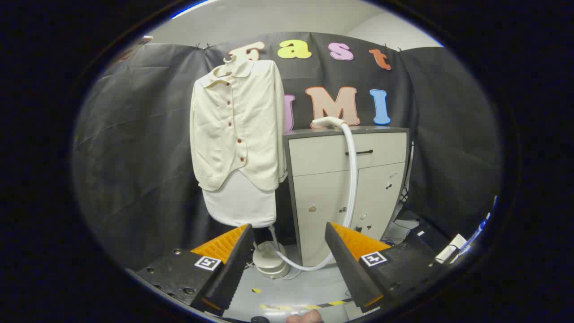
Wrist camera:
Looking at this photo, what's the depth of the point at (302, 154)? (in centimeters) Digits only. 49.0
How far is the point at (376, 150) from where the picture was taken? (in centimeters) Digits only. 49.3
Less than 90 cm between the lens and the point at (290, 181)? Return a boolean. true
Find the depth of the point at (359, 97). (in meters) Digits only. 0.801
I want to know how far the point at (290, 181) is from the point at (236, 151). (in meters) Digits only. 0.235
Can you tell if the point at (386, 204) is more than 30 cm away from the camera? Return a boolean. true
